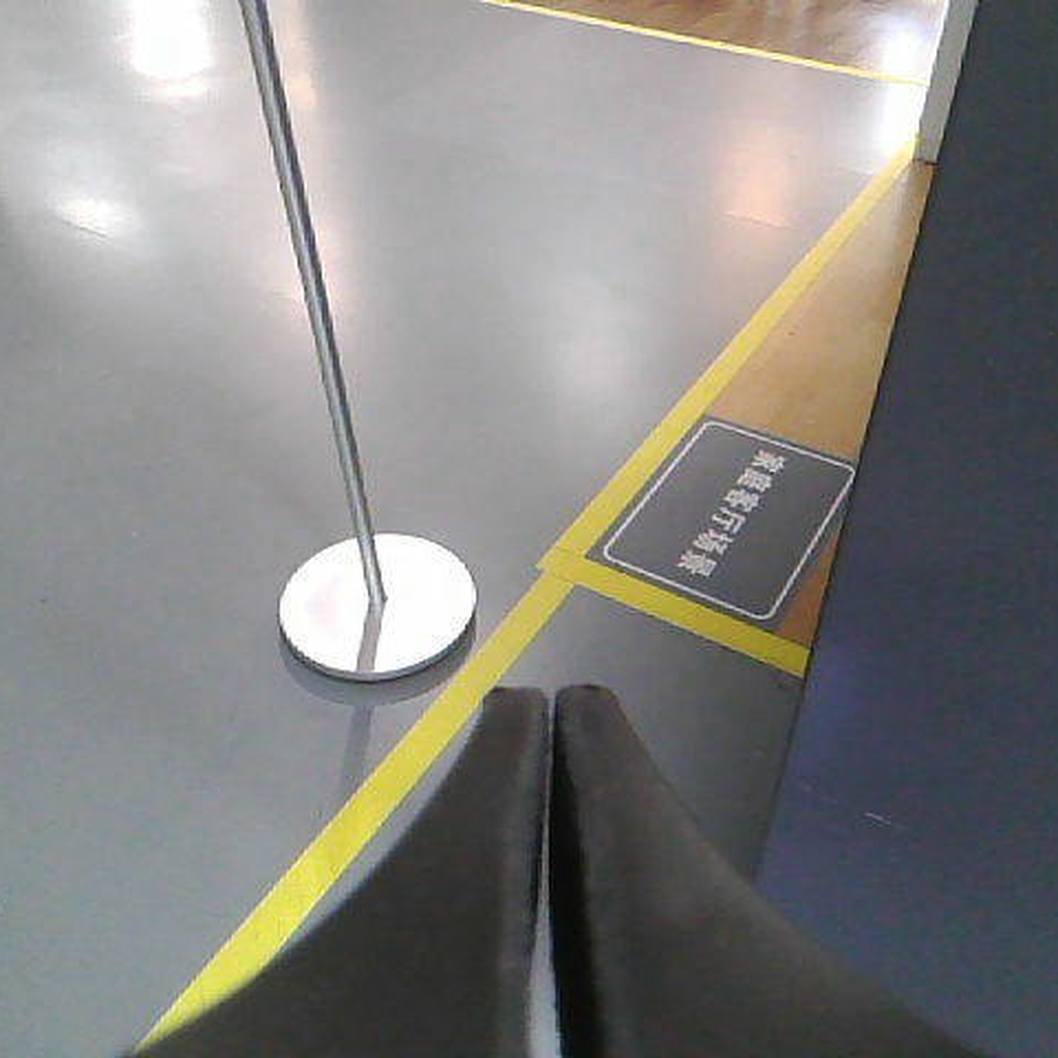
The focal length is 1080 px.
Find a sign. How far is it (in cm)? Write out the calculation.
Location: (728, 519)
Edges: (651, 481), (818, 550)
Size in the image = sqrt((818 - 651)^2 + (550 - 481)^2) = 181 px
Physical size: about 29.9 cm
Depth = focal length * physical size / size in the image = 1080 * 29.9 / 181 = 178.4 cm
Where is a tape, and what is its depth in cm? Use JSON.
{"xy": [424, 750], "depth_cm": 140.7}
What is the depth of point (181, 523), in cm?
175.3
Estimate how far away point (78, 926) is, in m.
1.229
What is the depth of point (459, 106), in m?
3.165
